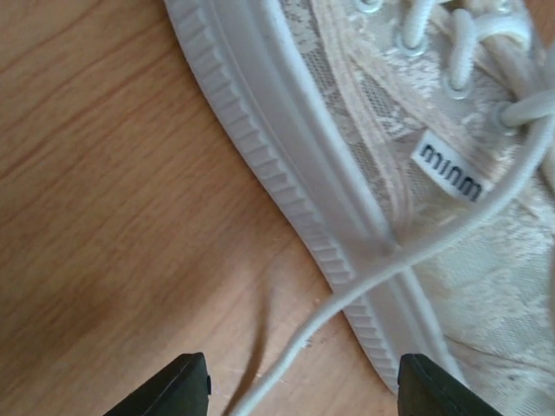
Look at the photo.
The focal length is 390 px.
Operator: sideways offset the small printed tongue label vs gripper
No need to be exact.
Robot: Right 38 millimetres
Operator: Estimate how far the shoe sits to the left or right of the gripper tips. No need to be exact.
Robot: Right 27 millimetres
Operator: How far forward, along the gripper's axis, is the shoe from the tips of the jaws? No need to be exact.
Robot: 28 millimetres
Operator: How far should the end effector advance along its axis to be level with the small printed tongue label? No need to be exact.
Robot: 23 millimetres
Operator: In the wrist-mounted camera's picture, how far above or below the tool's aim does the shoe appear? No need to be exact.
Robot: Up 55 millimetres
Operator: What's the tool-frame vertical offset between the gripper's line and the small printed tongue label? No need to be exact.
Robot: Up 45 millimetres
